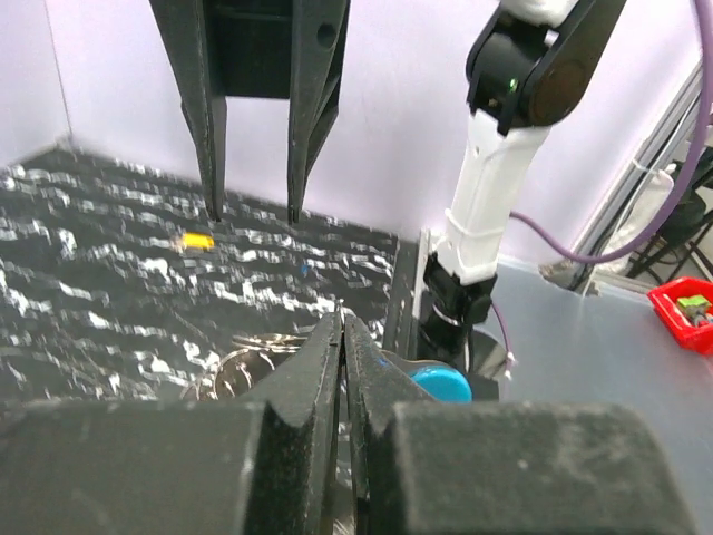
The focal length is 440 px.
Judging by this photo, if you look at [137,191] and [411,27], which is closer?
[411,27]

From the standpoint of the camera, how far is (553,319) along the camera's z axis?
0.739 metres

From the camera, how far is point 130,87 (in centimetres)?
80.4

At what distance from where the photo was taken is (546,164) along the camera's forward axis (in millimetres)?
752

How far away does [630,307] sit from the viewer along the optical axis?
0.815 meters

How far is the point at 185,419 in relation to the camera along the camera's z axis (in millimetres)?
33

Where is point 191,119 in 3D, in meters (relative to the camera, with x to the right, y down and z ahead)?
(-0.068, -0.065, 0.187)

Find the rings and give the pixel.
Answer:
(240, 366)

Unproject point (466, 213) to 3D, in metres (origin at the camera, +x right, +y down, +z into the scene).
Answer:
(0.128, -0.063, 0.474)

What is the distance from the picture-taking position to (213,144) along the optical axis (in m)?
0.191

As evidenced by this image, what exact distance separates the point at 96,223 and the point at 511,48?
639 millimetres

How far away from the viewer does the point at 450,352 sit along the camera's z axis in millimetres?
612

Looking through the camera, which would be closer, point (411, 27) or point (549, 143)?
point (411, 27)

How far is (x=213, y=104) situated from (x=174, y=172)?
0.741 meters

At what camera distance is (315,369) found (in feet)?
0.315

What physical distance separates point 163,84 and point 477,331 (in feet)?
2.296

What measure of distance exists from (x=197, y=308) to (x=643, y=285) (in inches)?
33.71
